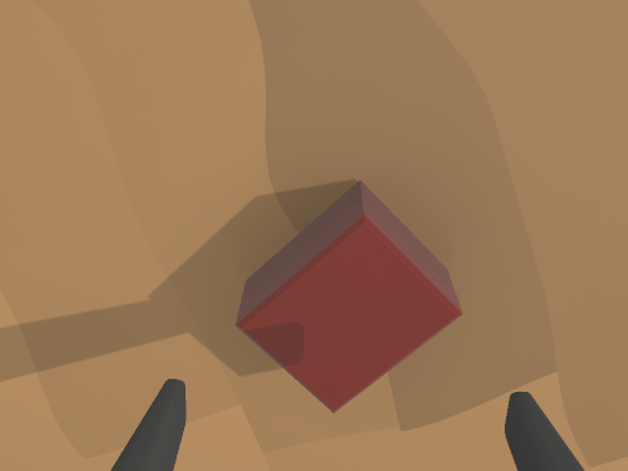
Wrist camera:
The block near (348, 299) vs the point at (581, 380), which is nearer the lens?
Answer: block near (348, 299)
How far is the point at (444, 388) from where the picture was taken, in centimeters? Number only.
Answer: 26.2
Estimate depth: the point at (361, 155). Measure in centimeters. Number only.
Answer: 23.1
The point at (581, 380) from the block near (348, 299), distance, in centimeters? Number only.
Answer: 10.0
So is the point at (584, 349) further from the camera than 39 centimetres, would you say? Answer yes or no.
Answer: No.
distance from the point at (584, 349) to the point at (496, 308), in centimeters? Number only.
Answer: 3.5
